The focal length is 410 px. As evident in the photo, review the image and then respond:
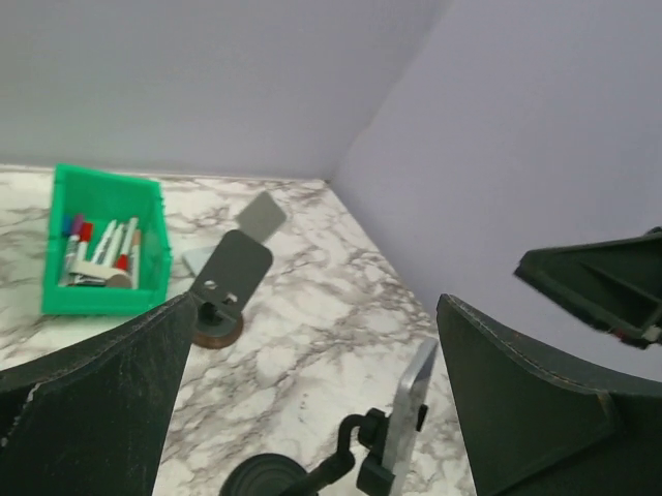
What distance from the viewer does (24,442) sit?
0.066m

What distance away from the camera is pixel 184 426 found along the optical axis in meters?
0.430

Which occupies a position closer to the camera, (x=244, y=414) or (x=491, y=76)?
(x=244, y=414)

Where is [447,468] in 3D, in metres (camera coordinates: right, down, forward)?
(0.162, 0.309, 0.576)

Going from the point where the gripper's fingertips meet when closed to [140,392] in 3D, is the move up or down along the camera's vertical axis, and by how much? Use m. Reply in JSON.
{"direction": "down", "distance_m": 0.018}

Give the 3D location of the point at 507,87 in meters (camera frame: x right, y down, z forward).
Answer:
(0.305, -0.293, 0.710)

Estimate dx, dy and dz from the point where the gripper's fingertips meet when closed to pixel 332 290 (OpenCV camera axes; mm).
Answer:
(3, 47, 564)

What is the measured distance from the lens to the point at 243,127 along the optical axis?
72.2 cm

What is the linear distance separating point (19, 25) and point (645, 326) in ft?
2.076

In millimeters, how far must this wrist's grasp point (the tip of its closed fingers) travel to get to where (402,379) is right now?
123

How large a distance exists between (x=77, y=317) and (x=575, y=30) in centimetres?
81.1

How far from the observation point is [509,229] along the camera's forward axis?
0.732 meters

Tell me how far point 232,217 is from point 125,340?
627mm

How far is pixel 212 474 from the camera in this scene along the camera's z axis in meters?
0.411

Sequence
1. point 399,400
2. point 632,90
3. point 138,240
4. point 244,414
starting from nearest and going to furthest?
1. point 399,400
2. point 244,414
3. point 138,240
4. point 632,90

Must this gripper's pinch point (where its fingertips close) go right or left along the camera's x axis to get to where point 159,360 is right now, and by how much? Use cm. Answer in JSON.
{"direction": "left", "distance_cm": 4.4}

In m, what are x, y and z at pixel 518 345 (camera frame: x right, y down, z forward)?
(0.043, 0.022, 0.094)

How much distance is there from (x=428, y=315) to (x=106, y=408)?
77.9cm

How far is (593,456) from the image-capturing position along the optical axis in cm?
6.2

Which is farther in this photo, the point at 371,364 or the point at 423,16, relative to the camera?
the point at 423,16

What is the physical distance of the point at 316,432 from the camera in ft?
1.661

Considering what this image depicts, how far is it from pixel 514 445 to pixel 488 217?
0.720 metres

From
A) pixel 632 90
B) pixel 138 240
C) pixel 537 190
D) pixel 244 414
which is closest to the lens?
pixel 244 414

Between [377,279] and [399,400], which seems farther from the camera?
[377,279]

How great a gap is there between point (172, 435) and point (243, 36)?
0.535 metres

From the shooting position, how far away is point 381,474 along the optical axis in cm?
26.3

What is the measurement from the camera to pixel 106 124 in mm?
576
